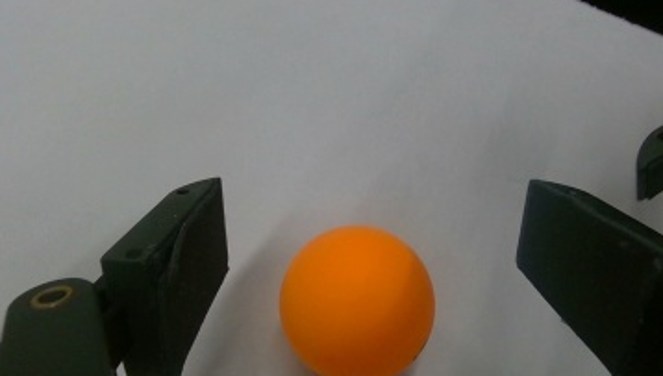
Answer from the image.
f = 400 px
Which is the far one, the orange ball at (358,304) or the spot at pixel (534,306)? The spot at pixel (534,306) is farther.
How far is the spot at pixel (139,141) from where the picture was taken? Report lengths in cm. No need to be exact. About 15 cm.
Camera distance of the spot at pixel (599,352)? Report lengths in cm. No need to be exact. Somewhere near 7 cm.
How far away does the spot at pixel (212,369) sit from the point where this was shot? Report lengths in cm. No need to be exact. Roughly 11 cm from the viewpoint.
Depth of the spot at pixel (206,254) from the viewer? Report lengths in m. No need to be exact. It's about 0.09 m away.
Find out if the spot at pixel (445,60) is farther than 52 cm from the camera no
